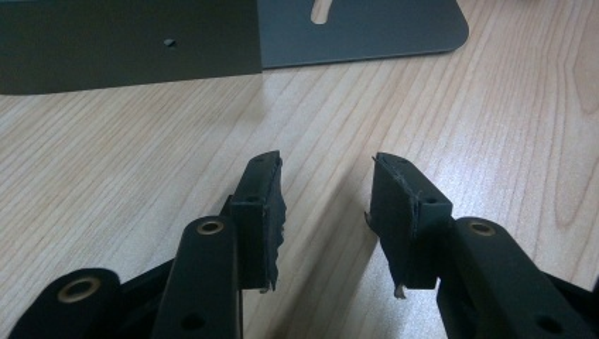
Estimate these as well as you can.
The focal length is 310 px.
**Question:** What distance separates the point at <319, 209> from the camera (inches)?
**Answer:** 4 inches

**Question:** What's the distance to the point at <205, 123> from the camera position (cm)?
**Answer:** 12 centimetres

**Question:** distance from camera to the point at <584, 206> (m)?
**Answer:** 0.12 metres

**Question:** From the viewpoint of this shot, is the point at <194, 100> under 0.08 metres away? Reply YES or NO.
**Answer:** NO

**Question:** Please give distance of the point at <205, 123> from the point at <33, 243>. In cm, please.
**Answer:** 7 centimetres

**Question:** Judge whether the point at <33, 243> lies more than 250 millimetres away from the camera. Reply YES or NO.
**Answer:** NO

